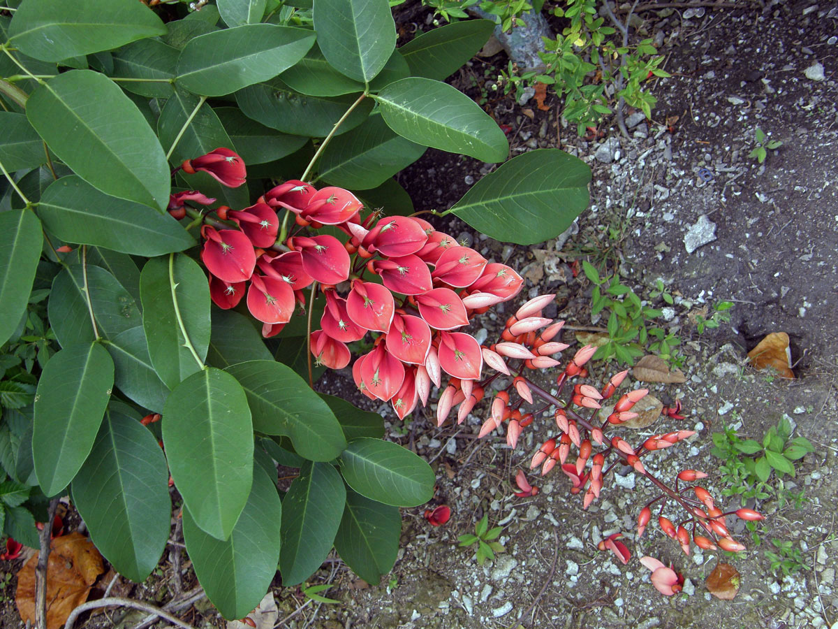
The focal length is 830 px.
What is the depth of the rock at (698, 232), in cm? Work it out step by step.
Endpoints: (683, 241), (716, 224)
Real size ≈ 3.5 cm
Size in the image = sqrt((716 - 683)^2 + (241 - 224)^2) = 37 px
Depth = focal length * real size / size in the image = 830 * 3.5 / 37 = 78.5 cm
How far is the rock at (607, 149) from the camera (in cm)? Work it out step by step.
Endpoints: (609, 137), (609, 163)
Real size ≈ 2.6 cm
Size in the image = 163 - 137 = 26 px
Depth = focal length * real size / size in the image = 830 * 2.6 / 26 = 83.0 cm
